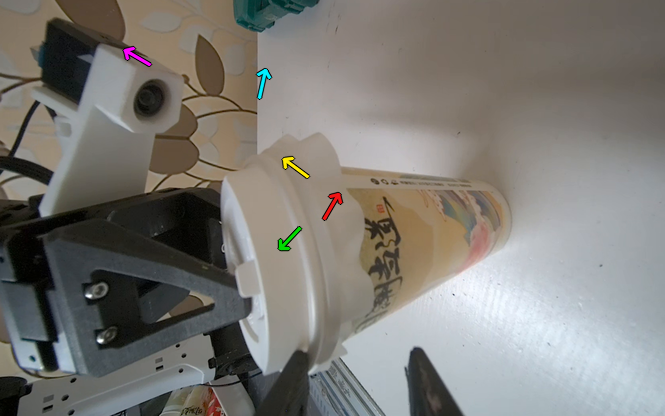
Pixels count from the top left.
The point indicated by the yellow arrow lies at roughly 3.7 inches from the camera.
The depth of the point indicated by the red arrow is 3.7 inches.
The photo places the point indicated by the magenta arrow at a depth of 5.6 inches.
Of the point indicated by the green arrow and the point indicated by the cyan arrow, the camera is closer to the point indicated by the green arrow.
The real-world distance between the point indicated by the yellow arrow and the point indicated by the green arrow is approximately 1.1 inches.
